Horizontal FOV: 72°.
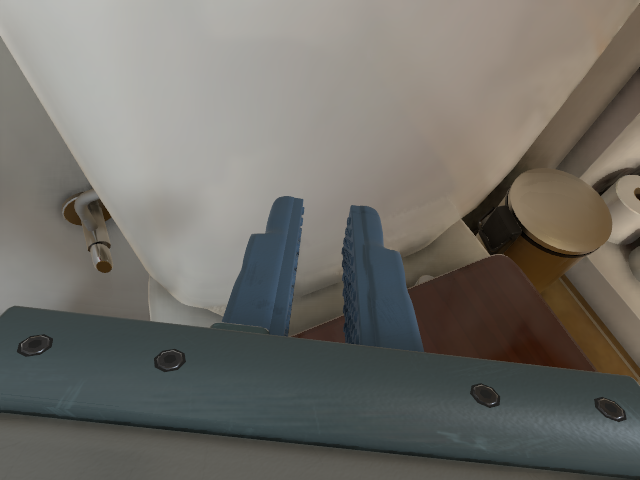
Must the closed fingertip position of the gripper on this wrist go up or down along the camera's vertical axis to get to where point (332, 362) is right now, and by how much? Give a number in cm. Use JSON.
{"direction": "down", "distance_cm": 2.6}

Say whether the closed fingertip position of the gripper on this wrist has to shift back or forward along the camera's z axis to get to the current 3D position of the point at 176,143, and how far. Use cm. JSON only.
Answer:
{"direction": "forward", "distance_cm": 2.5}

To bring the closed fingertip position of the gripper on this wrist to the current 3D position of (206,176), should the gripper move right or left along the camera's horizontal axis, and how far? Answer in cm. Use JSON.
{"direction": "left", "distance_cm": 5.6}

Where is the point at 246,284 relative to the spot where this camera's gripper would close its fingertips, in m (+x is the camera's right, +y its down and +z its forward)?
(-0.019, 0.016, -0.054)

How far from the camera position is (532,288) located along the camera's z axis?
0.404 m

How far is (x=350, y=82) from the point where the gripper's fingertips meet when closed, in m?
0.077

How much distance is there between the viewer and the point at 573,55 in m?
0.263

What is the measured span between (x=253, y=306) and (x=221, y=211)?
147 mm

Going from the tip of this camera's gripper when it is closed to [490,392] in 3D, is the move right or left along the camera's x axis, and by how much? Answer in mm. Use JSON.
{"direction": "right", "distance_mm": 26}

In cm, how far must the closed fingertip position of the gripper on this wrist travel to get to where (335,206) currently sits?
12.7

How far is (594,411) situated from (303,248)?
25.7 centimetres

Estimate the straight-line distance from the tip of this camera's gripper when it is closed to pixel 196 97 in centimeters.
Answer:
7.1

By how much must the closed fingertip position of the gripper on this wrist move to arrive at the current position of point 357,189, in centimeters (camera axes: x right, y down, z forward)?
(2.3, -2.7, 11.9)

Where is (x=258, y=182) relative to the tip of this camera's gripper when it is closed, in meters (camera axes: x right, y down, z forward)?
(-0.034, -0.025, 0.069)

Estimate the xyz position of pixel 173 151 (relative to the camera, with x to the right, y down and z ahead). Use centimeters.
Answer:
(-6.3, -3.8, 19.2)

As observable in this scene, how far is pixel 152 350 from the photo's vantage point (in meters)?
0.071

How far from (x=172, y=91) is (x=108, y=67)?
2.3 centimetres

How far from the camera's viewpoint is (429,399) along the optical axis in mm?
69

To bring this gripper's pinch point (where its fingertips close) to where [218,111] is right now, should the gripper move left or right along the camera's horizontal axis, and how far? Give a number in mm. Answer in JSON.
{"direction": "left", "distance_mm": 43}

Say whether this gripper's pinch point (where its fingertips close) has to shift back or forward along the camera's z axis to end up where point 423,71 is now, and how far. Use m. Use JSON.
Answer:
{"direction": "forward", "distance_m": 0.052}
